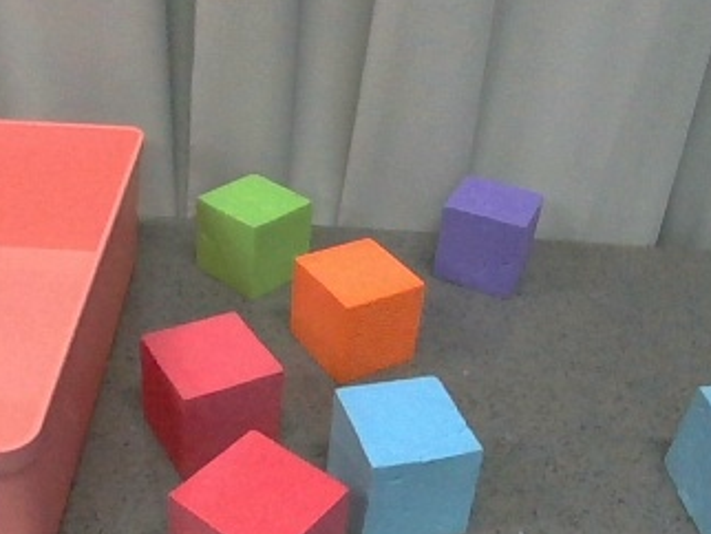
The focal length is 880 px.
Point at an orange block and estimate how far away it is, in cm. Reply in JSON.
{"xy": [356, 303], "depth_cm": 53.2}
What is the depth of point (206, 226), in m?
0.637
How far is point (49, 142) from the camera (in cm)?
62.7
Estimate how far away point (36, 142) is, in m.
0.627
